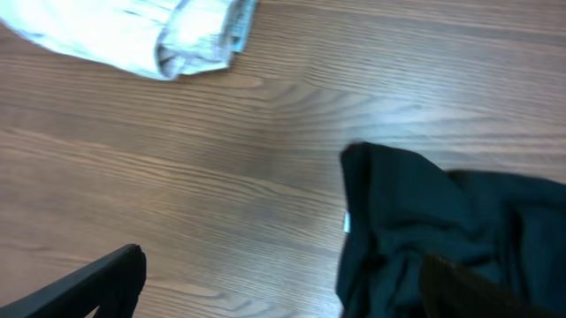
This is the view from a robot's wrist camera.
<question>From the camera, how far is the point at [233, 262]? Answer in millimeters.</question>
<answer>375 millimeters</answer>
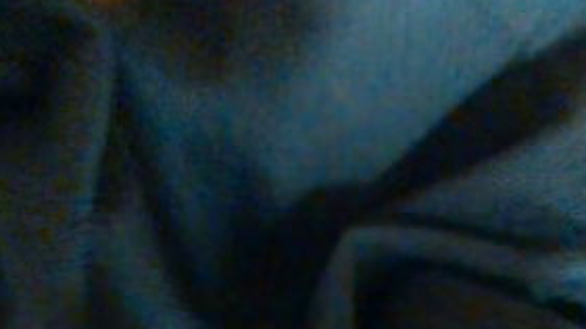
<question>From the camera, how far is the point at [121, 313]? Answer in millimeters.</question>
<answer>118 millimeters</answer>
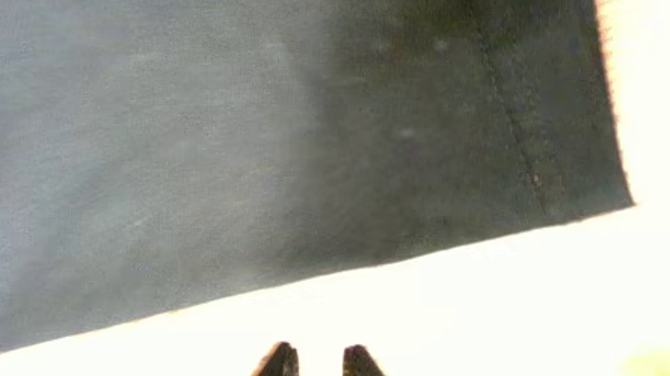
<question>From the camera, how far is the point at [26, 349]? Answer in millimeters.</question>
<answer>223 millimeters</answer>
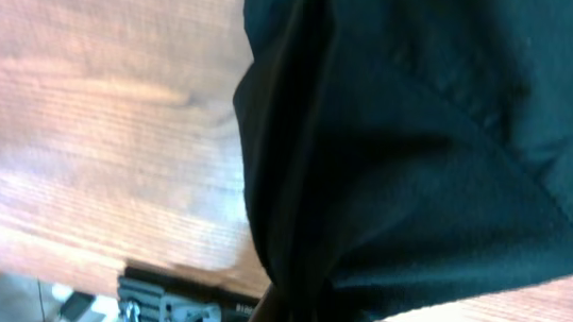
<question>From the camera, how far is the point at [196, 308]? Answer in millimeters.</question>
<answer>353 millimeters</answer>
